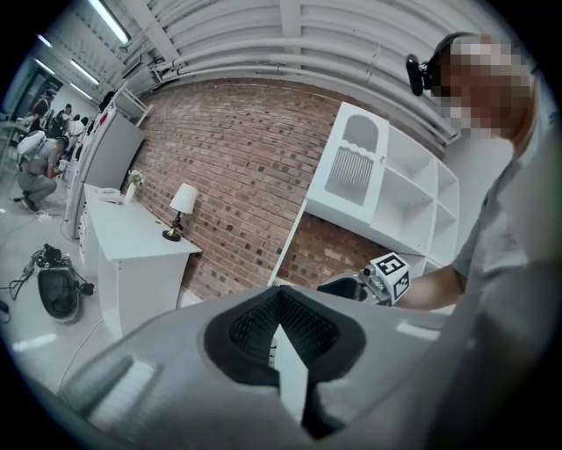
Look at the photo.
From the camera's point of view, is the surface at x=350, y=264 more than 30 cm away? -> yes
From the camera's point of view, is the white shelves at pixel x=387, y=184 more than 100 cm away? -> no
From the camera's point of view, is the surface at x=196, y=209 more than 200 cm away? -> no
From the camera's point of view, is the surface at x=283, y=103 more than 64 cm away? -> yes
From the camera's point of view, is the surface at x=277, y=123 more than 210 cm away? -> no
